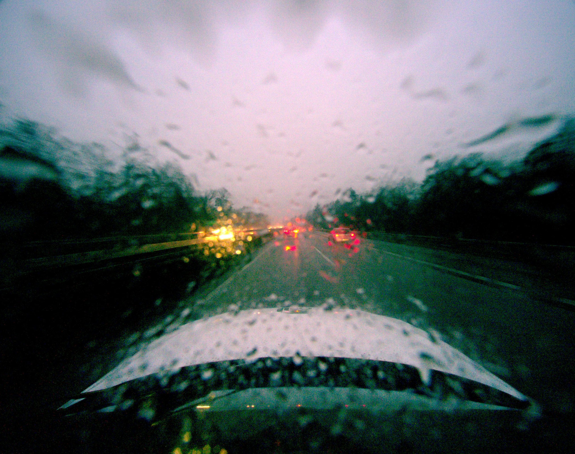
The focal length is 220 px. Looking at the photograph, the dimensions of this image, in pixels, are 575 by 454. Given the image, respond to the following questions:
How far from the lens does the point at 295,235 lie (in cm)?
2600

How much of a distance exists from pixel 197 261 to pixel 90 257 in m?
3.80

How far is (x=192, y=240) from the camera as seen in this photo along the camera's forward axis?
8.78 metres

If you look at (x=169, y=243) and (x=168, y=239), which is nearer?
(x=168, y=239)

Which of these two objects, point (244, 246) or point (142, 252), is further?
point (244, 246)

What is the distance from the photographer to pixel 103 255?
15.3ft

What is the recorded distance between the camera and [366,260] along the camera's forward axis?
31.1 feet

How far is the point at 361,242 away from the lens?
52.3 feet

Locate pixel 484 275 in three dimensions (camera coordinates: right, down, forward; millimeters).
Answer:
(5664, 1454, 6311)

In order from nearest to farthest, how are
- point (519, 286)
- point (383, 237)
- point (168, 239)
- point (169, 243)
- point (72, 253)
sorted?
1. point (72, 253)
2. point (519, 286)
3. point (168, 239)
4. point (169, 243)
5. point (383, 237)

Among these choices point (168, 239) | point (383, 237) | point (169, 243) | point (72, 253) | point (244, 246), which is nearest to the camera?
point (72, 253)

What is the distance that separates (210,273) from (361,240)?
38.9 ft

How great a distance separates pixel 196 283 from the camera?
20.0 feet

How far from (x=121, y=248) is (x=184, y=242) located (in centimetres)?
321

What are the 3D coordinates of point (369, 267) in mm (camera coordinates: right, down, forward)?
(2833, 1510, 7839)

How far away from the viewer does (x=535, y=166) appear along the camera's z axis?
28.5 meters

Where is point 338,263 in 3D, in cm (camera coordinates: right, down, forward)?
(356, 282, 1618)

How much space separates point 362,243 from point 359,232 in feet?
2.72

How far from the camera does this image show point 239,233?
16568mm

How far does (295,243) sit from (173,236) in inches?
762

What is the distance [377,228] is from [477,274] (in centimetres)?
1773

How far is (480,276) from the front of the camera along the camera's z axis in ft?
20.6

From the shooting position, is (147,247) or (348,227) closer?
(147,247)
